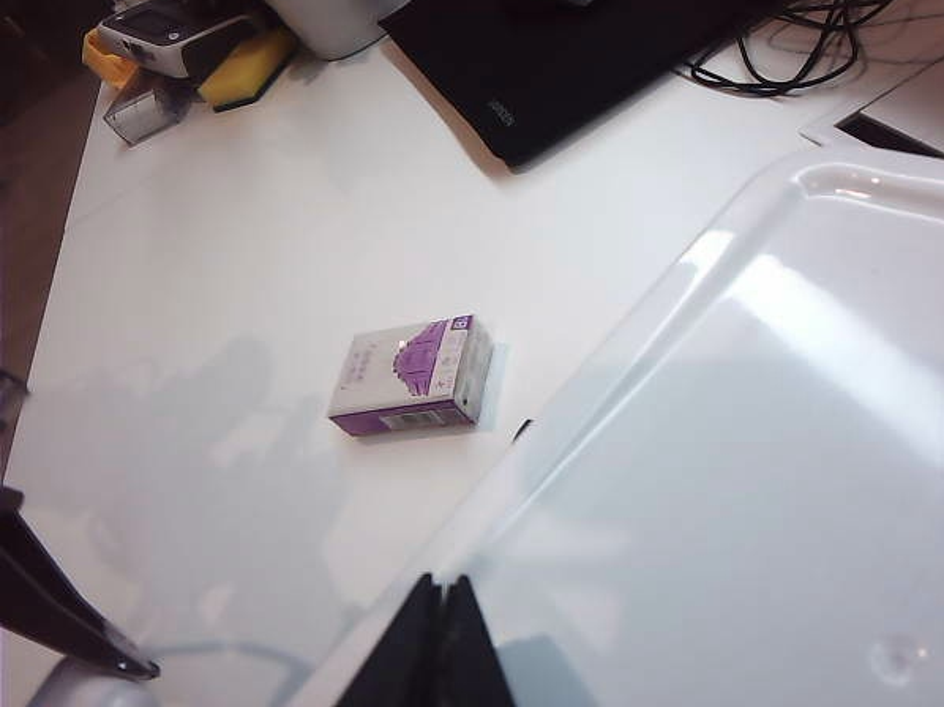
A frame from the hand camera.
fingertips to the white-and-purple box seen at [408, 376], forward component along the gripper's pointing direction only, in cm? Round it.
23 cm

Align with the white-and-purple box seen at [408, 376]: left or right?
left

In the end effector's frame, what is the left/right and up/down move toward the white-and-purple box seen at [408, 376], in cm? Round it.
left 5 cm, down 13 cm

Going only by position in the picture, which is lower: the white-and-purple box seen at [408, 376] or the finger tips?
the finger tips

